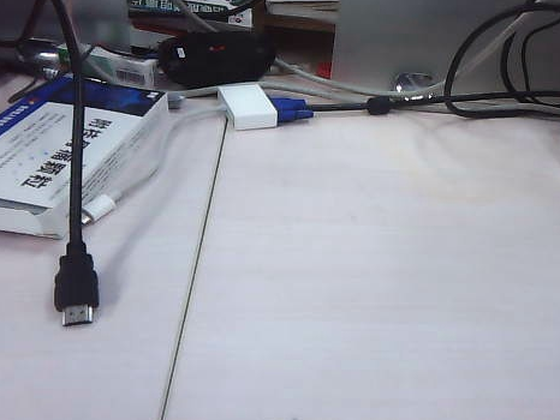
How much distance separates the camera from the blue-white box seen at (47, 160)? (in m)
approx. 0.371 m
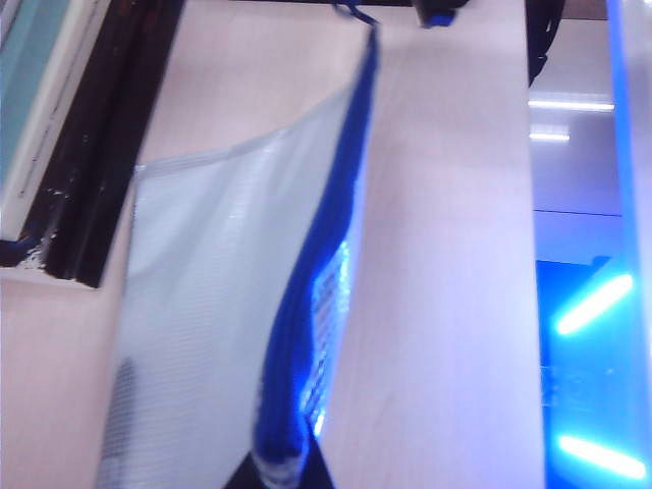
How much distance separates the camera from the pale wooden bench seen at (449, 254)? (in m)
approx. 0.344 m
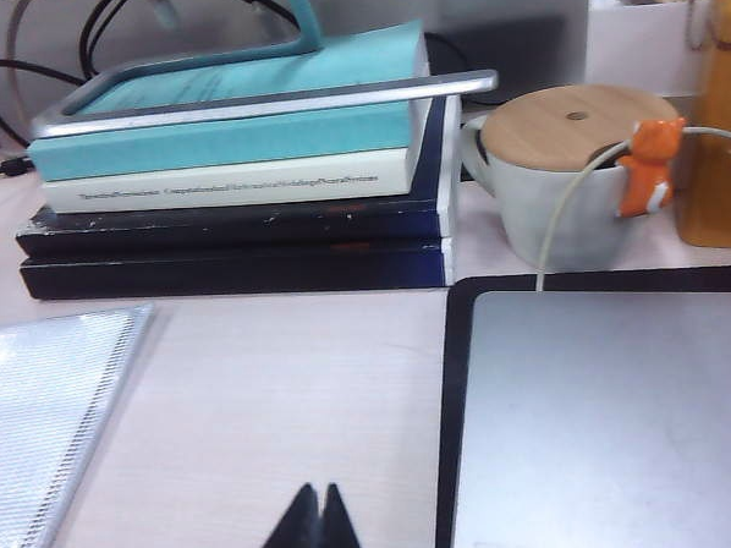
How much distance separates the camera from point (232, 11)? (in m)
approx. 0.472 m
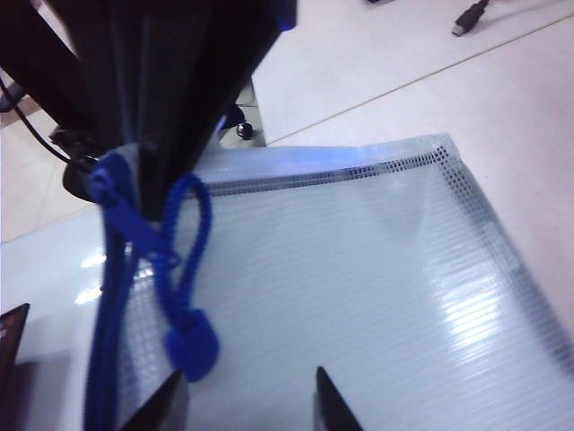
How much distance separates the camera from point (473, 147)? (in m)
approx. 0.383 m
